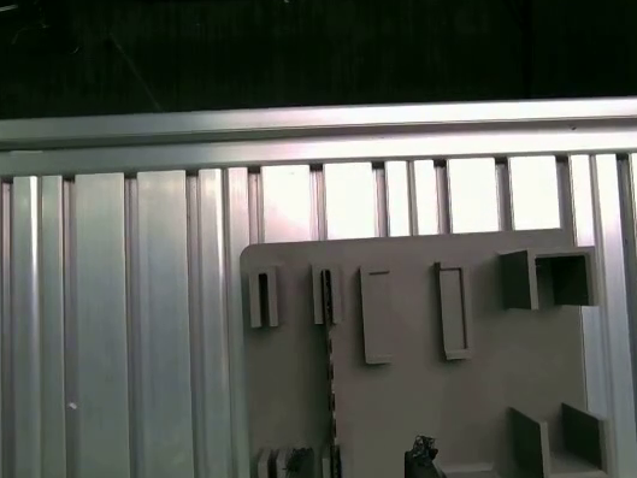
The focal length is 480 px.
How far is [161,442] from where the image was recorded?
0.290 meters

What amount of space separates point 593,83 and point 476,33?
29.6 centimetres

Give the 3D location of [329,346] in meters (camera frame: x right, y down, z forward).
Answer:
(0.006, 0.063, 0.278)

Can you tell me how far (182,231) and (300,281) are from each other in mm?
81

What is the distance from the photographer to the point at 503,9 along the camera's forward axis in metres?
1.136

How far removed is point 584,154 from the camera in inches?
12.11

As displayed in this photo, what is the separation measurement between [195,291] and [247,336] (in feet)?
0.143

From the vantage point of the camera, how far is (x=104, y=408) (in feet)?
0.956

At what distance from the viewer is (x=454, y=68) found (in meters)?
1.120

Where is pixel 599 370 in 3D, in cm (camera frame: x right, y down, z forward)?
(17.8, 8.3, 29.3)

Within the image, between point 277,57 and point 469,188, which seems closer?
point 469,188

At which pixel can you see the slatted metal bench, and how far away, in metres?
[122,329], 0.296 metres

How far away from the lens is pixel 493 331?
0.290 metres

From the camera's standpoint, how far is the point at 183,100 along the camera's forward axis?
111.3 cm

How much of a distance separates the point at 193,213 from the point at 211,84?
0.896 m

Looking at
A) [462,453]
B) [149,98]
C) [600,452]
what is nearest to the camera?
[600,452]

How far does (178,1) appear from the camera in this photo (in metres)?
1.142

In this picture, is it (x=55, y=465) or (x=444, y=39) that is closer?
(x=55, y=465)

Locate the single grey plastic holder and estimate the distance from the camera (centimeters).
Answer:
(423, 389), 28.7 centimeters
